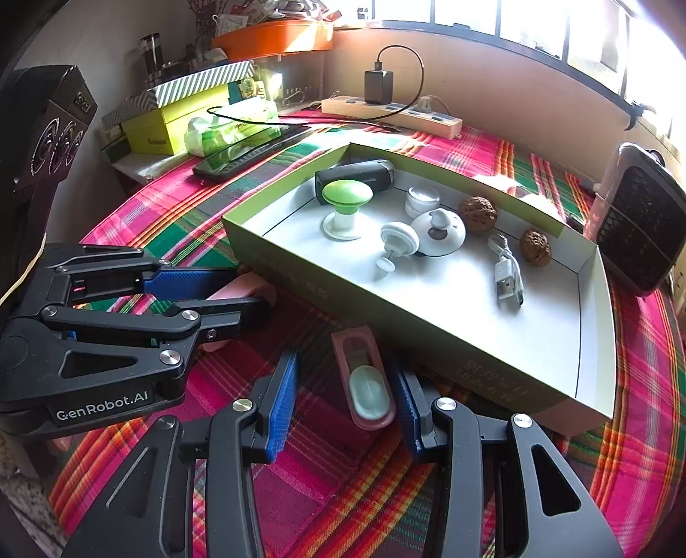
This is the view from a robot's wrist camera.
point (452, 111) distance from viewpoint (millimetres)	416
point (518, 357)–point (333, 445) distance (millimetres)	110
z offset point (471, 89) from point (333, 445) (millimetres)	260
